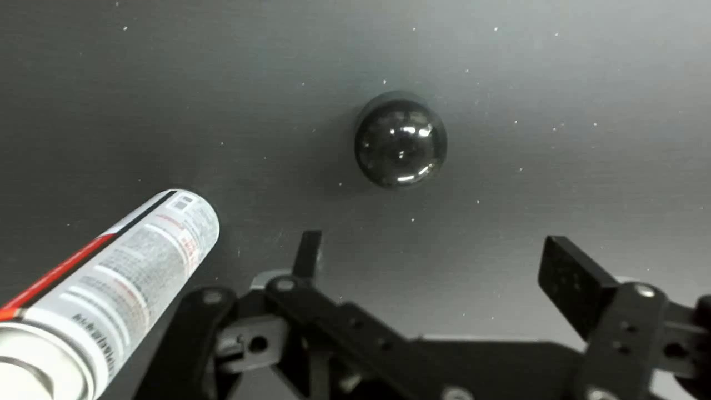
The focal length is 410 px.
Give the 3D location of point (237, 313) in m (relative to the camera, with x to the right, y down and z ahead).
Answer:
(-0.032, 0.030, 0.108)

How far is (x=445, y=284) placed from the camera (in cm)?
30.8

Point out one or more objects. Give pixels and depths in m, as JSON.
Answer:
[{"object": "black cap", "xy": [401, 144], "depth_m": 0.217}]

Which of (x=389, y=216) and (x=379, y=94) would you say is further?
(x=389, y=216)

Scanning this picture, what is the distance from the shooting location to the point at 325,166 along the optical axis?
27.4 cm

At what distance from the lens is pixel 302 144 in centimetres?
26.9

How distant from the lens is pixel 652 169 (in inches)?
10.67

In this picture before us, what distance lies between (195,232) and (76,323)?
101mm

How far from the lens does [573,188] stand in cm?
27.7

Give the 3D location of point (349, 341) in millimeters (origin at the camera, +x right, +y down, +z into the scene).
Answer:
(-2, 29, 85)

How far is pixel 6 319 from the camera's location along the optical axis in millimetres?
152

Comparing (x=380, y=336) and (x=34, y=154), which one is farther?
(x=34, y=154)

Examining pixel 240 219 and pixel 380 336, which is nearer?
pixel 380 336

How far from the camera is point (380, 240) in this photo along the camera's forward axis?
0.968ft

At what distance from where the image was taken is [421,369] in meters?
0.076

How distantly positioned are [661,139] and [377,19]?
0.197m

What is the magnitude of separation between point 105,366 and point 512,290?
0.859 feet

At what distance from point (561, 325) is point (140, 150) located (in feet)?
1.099
